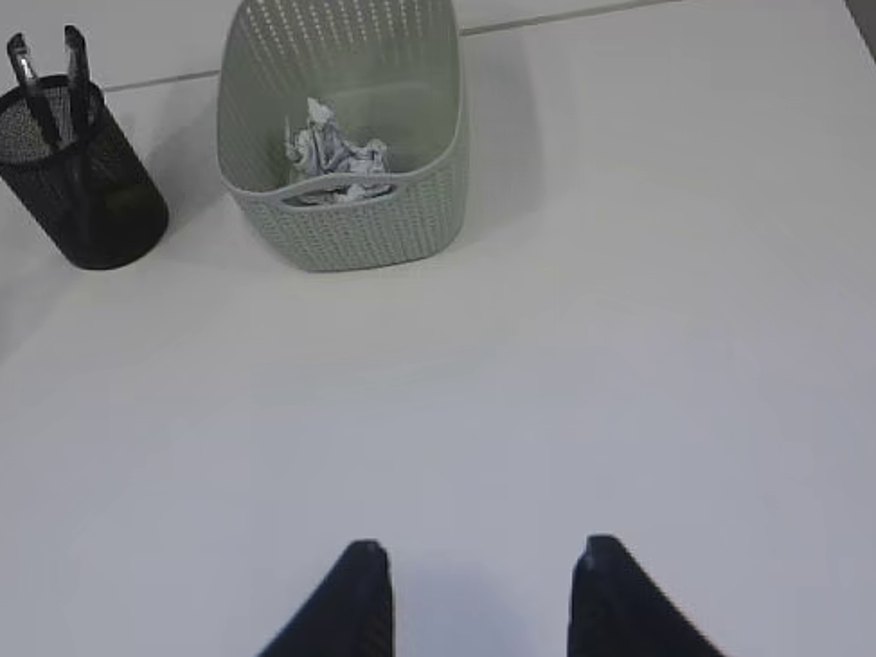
The width across the pen holder at column 81, row 184 works out to 76 mm.
Comparing how far the basket at column 375, row 53 and the pen holder at column 81, row 184 are from the camera, the farther is the basket.
